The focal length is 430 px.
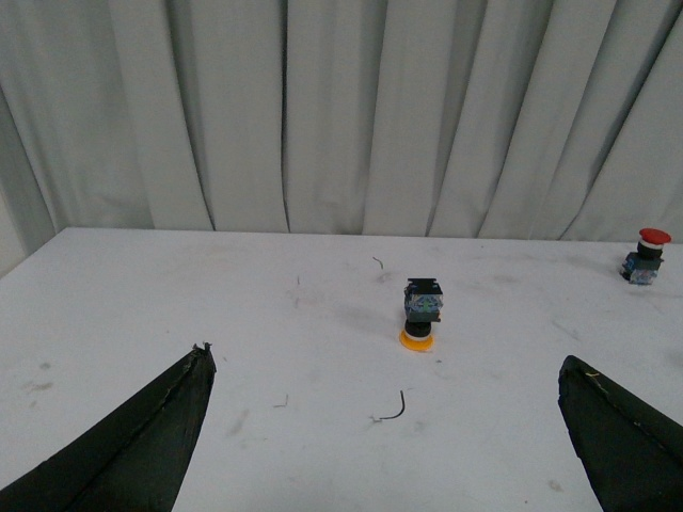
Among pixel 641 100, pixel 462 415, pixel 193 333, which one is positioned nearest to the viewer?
pixel 462 415

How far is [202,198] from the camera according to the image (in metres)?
0.659

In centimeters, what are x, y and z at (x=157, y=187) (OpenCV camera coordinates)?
(-27.9, -11.3, 63.9)

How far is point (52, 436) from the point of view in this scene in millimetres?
367

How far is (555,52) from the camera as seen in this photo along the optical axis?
0.525 m

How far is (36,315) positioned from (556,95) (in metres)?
0.709

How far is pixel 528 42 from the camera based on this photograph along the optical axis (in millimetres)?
536

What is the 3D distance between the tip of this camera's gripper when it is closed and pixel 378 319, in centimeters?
42.2

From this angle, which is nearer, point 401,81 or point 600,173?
point 401,81

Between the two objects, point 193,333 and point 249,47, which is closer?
point 193,333

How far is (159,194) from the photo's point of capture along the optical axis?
25.49 inches

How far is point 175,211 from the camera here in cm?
66.9

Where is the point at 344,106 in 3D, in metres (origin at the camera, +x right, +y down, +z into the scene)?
(0.002, -0.210, 0.571)

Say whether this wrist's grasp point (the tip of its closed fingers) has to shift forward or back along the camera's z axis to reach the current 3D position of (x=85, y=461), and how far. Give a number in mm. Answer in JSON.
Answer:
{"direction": "back", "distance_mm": 38}

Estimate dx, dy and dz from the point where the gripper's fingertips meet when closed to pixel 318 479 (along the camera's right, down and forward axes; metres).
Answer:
(-0.028, 0.154, 0.239)

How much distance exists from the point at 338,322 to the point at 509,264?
29.7 cm

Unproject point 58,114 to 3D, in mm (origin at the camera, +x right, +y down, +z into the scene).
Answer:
(-390, -203, 578)

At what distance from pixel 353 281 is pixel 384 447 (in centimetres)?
26.0

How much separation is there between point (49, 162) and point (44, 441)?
43.7cm

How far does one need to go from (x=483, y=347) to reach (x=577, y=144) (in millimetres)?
340

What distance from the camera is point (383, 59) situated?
53.1 cm

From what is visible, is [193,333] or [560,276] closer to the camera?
[193,333]

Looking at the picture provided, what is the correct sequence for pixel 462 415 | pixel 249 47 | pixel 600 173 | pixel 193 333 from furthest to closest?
1. pixel 600 173
2. pixel 249 47
3. pixel 193 333
4. pixel 462 415

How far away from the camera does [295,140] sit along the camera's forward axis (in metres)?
0.597

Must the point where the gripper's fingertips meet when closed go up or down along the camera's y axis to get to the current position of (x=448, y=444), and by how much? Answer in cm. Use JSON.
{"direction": "down", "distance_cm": 13.9}

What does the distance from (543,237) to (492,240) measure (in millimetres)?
86

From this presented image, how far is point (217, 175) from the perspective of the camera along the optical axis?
2.074ft
